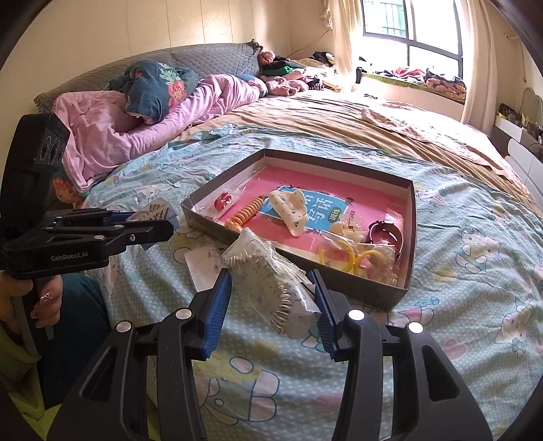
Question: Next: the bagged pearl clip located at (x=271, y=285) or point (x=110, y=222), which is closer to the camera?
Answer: the bagged pearl clip located at (x=271, y=285)

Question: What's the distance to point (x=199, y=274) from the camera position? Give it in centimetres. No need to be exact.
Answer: roughly 22 cm

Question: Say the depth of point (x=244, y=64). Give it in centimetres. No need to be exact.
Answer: roughly 162 cm

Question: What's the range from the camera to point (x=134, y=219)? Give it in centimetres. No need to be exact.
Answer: roughly 16 cm

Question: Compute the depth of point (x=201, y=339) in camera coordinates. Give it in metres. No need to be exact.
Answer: roughly 0.06 m

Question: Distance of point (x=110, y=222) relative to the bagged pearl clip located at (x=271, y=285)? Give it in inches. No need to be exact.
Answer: roughly 6 in

